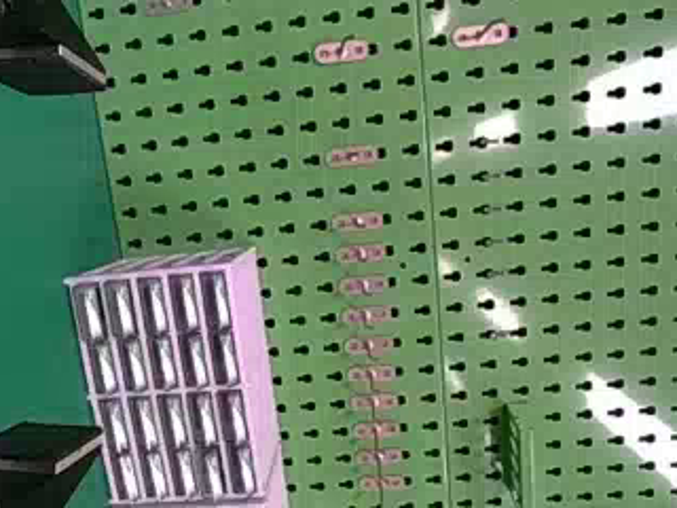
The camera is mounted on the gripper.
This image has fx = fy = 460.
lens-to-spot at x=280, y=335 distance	74.1 cm
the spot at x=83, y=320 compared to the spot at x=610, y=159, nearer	The spot at x=83, y=320
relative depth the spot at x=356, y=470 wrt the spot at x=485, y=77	10.8 cm
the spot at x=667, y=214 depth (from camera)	69.4 cm
